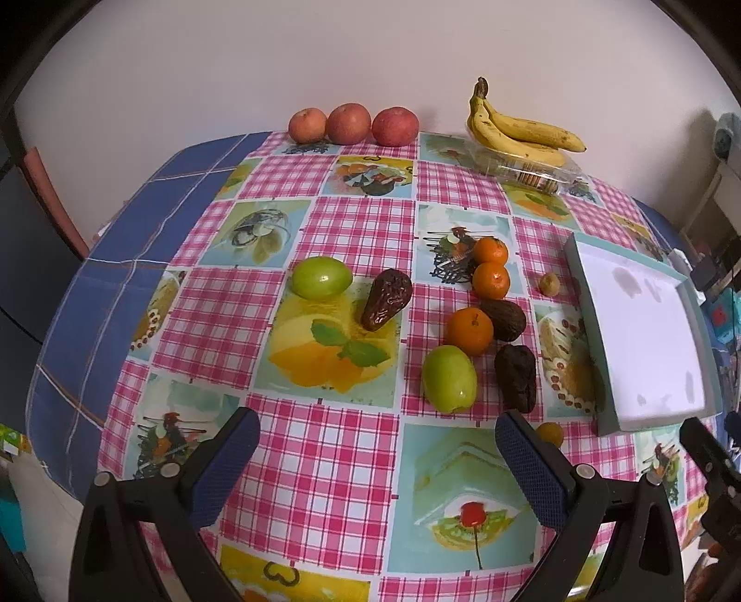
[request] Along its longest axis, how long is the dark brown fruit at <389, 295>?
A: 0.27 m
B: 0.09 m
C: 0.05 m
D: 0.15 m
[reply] C
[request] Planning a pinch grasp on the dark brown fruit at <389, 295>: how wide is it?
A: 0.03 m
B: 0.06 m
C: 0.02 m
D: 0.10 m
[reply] A
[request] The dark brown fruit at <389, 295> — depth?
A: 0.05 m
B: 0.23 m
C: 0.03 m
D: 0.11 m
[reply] B
